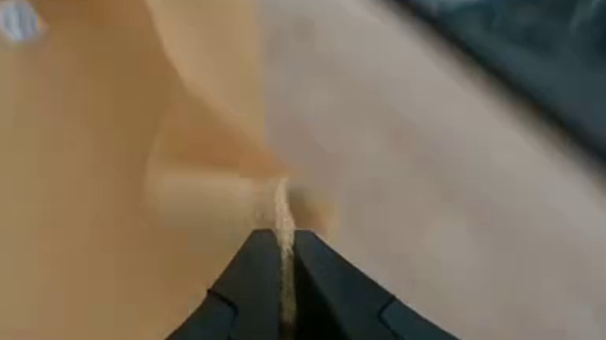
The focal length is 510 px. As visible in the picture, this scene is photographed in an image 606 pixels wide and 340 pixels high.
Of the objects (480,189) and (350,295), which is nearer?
(350,295)

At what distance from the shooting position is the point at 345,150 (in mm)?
453

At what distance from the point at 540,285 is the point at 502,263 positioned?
0.030 m

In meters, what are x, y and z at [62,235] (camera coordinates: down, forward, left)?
(0.041, 0.305, 0.151)

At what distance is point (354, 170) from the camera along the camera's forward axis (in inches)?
17.36

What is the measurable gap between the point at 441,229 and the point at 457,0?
227.1 centimetres

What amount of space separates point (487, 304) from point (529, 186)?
0.138 m

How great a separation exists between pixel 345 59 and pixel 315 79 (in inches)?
2.01

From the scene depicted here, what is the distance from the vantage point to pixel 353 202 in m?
0.418

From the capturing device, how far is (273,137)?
44.5 cm

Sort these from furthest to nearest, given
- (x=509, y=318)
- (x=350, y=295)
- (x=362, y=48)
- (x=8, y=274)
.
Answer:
(x=362, y=48)
(x=509, y=318)
(x=8, y=274)
(x=350, y=295)

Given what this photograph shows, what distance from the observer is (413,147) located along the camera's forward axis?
475 mm

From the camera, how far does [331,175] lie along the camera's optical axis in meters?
0.431

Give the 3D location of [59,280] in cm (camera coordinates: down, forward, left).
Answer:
(6.7, 29.0, 14.6)

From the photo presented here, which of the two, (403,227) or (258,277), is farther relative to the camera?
(403,227)

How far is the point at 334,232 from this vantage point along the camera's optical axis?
393 millimetres

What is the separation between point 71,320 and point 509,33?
242.2 centimetres

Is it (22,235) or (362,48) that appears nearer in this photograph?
(22,235)

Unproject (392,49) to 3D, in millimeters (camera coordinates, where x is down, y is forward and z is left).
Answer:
(-131, 567, -95)

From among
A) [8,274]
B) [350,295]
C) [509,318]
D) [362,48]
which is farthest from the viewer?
[362,48]

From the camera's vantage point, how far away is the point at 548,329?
0.383m

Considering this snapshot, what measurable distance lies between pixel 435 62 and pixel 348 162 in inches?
7.66

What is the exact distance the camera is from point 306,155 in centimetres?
43.9
